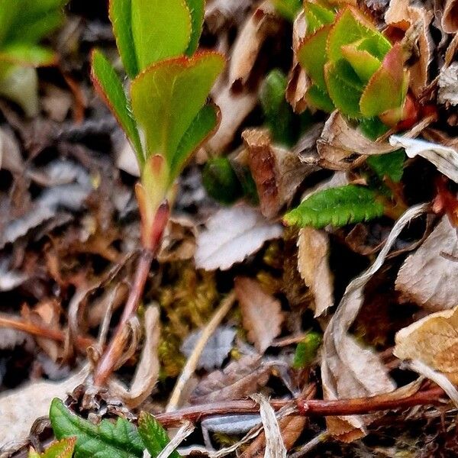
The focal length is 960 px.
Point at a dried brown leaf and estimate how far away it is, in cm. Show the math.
Location: (432, 270)
Opposite edges: (421, 305), (447, 217)
Size in pixels = √((447 − 421)² + (305 − 217)²) = 92 px
Actual size ≈ 1.3 cm
Distance from the camera = focal length × actual size ÷ size in pixels = 960 × 1.3 ÷ 92 = 13.6 cm
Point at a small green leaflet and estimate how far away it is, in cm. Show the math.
Location: (115, 98)
Opposite edges: (94, 51), (143, 162)
Size in pixels = √((143 − 94)² + (162 − 51)²) = 121 px
Actual size ≈ 1.8 cm
Distance from the camera = focal length × actual size ÷ size in pixels = 960 × 1.8 ÷ 121 = 14.3 cm
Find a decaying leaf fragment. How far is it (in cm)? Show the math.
Location: (351, 356)
Opposite edges: (337, 436), (413, 207)
Size in pixels = √((413 − 337)² + (436 − 207)²) = 241 px
Actual size ≈ 3.4 cm
Distance from the camera = focal length × actual size ÷ size in pixels = 960 × 3.4 ÷ 241 = 13.5 cm
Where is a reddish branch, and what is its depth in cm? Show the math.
Location: (304, 408)
Opposite edges: (156, 417), (442, 396)
Size in pixels = √((442 − 156)² + (417 − 396)²) = 287 px
Actual size ≈ 3.9 cm
Distance from the camera = focal length × actual size ÷ size in pixels = 960 × 3.9 ÷ 287 = 13.0 cm
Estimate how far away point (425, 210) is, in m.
0.136
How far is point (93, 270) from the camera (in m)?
0.164
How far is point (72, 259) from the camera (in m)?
0.164
